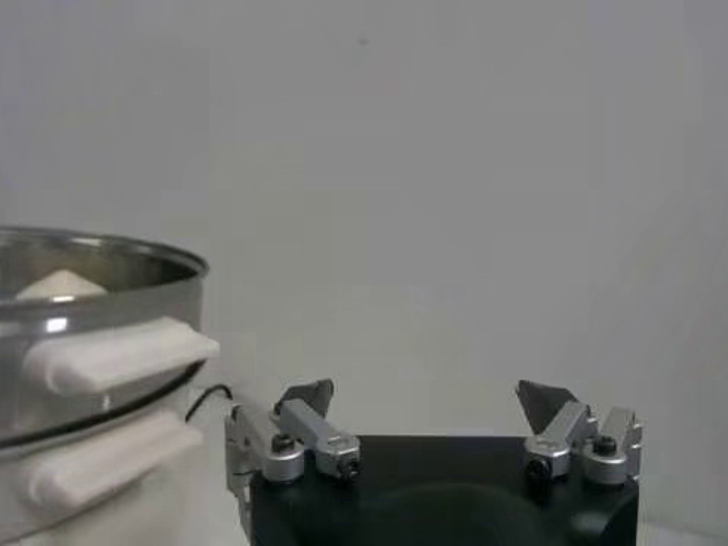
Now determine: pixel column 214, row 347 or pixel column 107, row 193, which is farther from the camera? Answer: Pixel column 107, row 193.
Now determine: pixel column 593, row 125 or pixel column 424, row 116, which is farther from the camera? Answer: Pixel column 424, row 116.
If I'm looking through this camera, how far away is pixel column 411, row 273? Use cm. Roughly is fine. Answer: Approx. 55 centimetres.
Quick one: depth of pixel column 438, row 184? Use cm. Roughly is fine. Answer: Approx. 53 centimetres.
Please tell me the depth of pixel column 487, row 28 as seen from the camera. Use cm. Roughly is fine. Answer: Approx. 49 centimetres.
